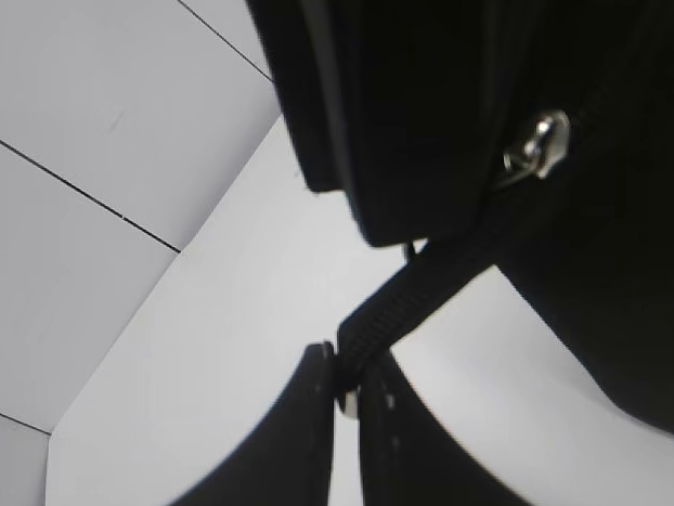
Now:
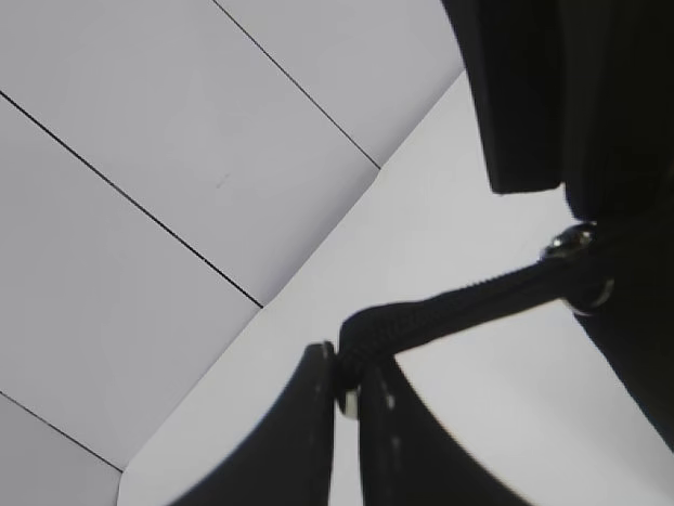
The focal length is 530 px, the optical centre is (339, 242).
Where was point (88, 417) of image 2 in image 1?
[3, 385]
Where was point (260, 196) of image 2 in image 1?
[161, 134]
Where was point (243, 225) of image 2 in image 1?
[146, 167]
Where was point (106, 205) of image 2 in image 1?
out of view
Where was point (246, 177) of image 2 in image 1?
[141, 113]
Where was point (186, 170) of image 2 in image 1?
[71, 110]
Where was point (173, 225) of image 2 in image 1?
[66, 173]
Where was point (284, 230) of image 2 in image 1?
[192, 169]
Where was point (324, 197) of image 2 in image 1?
[232, 130]
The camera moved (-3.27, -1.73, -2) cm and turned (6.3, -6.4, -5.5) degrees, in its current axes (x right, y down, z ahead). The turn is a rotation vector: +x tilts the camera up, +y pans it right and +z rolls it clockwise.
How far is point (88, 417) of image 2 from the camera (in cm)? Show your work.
Match in image 1: (3, 385)
Lens distortion: small
Corrected for the turn = (3, 385) rotated by (-6.3, 6.4, 5.5) degrees = (58, 409)
Disparity in x = 58 − 88 = -30 px
Pixels from centre = 58 − 339 = -281 px
Depth = (focal length × move right − pixels from centre × move ahead) / disparity = (530 × (-3.27) − (-281) × (-2)) / (-30) = (-1733.1 − 562) / (-30) = -2295.1 / (-30) = 76.5 cm
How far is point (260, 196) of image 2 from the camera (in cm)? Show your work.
Match in image 1: (161, 134)
Lens distortion: small
Corrected for the turn = (161, 134) rotated by (-6.3, 6.4, 5.5) degrees = (235, 183)
Disparity in x = 235 − 260 = -25 px
Pixels from centre = 235 − 339 = -104 px
Depth = (focal length × move right − pixels from centre × move ahead) / disparity = (530 × (-3.27) − (-104) × (-2)) / (-25) = (-1733.1 − 208) / (-25) = -1941.1 / (-25) = 77.6 cm
